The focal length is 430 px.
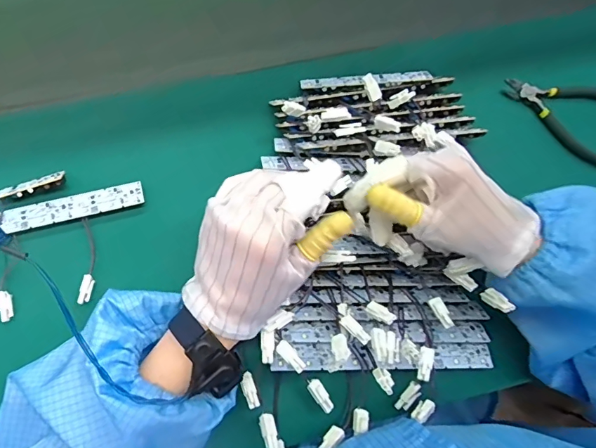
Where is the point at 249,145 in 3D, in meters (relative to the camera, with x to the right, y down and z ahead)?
(-0.058, -0.090, 0.492)

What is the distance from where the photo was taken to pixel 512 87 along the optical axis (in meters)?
0.524

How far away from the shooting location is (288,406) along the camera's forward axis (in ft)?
1.256

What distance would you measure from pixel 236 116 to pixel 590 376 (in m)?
0.405

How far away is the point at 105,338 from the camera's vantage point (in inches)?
11.59

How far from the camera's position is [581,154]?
51.3 centimetres

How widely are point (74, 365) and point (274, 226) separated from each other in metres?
0.186

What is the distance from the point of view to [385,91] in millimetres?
465

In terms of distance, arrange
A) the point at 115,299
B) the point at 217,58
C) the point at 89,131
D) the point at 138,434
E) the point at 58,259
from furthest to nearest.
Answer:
1. the point at 217,58
2. the point at 89,131
3. the point at 58,259
4. the point at 115,299
5. the point at 138,434

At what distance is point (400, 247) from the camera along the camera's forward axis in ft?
1.160

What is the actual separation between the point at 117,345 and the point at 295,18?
749 mm

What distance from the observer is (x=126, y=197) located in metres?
0.390

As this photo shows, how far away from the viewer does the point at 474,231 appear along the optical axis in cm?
32.7

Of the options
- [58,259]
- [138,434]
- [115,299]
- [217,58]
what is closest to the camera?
[138,434]

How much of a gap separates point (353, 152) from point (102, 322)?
283 mm

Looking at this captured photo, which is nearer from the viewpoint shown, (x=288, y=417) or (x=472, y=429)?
(x=472, y=429)

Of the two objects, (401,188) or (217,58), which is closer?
(401,188)

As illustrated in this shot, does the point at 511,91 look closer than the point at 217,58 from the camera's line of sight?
Yes

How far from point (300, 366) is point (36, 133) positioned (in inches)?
15.43

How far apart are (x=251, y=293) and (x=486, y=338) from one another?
232 mm

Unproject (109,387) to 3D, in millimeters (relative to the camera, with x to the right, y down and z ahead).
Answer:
(-124, 108, 272)

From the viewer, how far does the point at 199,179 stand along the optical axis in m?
0.515

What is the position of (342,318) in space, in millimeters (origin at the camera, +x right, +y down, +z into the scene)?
(34, 77, 366)
